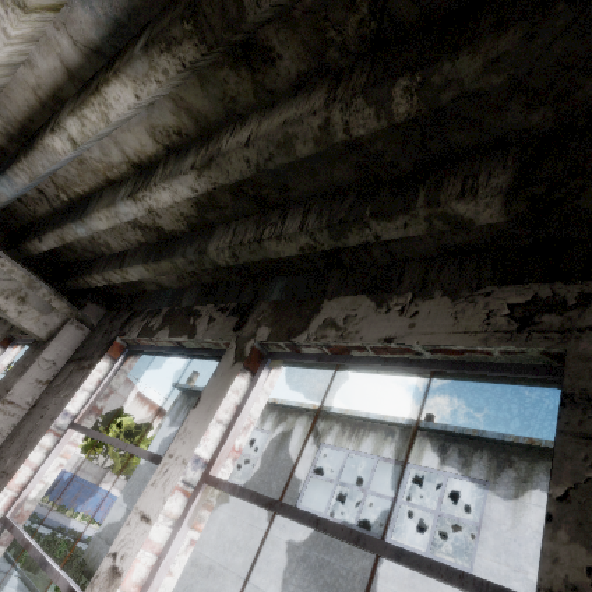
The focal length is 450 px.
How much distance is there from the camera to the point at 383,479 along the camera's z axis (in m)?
22.8

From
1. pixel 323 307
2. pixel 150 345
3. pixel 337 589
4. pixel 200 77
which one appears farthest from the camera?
pixel 337 589

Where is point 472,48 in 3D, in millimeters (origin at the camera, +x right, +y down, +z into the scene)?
(505, -709, 1241)

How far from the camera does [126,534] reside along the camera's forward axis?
7.77 feet

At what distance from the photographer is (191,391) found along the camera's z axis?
70.9 feet

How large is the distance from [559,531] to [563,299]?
86 centimetres

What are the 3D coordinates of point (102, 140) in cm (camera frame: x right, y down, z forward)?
(-115, -93, 266)

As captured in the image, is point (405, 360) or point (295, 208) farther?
point (295, 208)

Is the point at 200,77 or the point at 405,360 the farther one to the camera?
the point at 405,360

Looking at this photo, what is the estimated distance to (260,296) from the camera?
123 inches

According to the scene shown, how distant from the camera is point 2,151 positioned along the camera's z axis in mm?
3317

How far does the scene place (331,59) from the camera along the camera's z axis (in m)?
1.63

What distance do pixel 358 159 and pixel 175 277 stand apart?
2.29 m

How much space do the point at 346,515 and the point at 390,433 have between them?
19.4 meters

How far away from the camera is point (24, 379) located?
430 centimetres

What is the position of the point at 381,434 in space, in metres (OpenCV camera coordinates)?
(2.65, 4.24, 13.85)

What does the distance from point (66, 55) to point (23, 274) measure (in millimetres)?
2709

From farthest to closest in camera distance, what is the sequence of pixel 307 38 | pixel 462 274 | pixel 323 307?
pixel 323 307 → pixel 462 274 → pixel 307 38

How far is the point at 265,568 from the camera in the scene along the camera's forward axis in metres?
13.3

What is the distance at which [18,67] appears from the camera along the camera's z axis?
2.45 m

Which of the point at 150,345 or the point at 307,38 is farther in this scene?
the point at 150,345

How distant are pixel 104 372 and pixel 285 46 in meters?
3.38

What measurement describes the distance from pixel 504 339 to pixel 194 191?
168cm
